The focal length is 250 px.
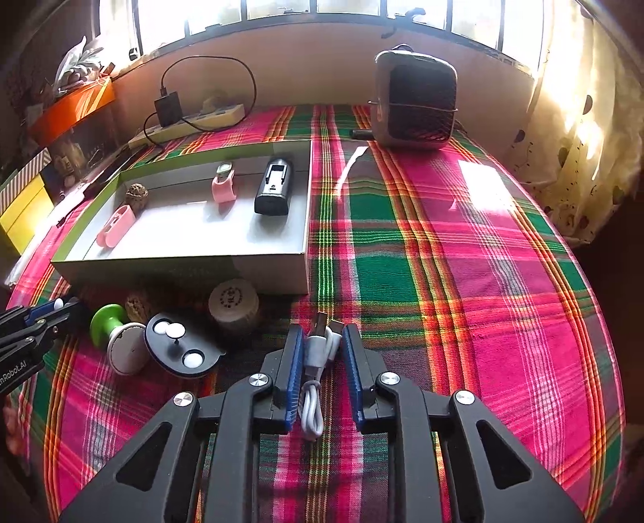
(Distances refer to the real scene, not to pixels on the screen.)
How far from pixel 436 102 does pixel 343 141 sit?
135 millimetres

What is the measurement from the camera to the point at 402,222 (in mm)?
189

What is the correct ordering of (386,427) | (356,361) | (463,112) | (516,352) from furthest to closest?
(463,112) > (516,352) > (356,361) > (386,427)

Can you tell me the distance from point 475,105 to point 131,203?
66.5 centimetres

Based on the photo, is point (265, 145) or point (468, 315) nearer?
point (468, 315)

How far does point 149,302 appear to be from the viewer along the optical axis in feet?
0.39

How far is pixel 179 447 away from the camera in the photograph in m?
0.04

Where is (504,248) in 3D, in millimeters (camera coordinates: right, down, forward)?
(159, -18, 171)

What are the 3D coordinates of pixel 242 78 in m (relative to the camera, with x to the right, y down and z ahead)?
(-0.166, -0.410, 0.393)

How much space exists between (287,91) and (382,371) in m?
0.55

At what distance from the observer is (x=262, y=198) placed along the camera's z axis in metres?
0.18

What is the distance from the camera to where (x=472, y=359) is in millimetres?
116

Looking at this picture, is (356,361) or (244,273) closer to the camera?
(356,361)

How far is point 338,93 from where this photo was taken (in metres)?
0.42

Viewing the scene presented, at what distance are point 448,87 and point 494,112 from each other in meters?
0.35

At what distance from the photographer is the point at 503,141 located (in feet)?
1.45

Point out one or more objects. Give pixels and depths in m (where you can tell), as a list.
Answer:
- green-and-white knob [117, 334]: 0.093 m
- small heater [415, 105]: 0.230 m
- open white box [181, 274]: 0.131 m
- coiled white USB cable [318, 354]
- power strip [187, 129]: 0.361 m

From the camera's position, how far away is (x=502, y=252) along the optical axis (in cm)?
16.8
